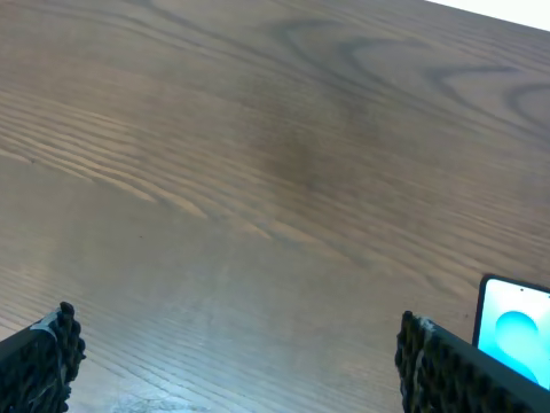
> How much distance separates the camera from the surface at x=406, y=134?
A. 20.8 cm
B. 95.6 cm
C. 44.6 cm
C
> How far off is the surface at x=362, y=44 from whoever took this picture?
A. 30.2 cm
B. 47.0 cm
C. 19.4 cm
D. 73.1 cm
B
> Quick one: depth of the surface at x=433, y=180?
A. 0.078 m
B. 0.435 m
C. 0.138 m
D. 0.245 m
B
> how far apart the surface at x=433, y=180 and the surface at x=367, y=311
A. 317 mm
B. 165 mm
B
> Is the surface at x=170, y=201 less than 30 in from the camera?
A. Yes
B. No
A
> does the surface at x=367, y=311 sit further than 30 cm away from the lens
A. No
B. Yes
B
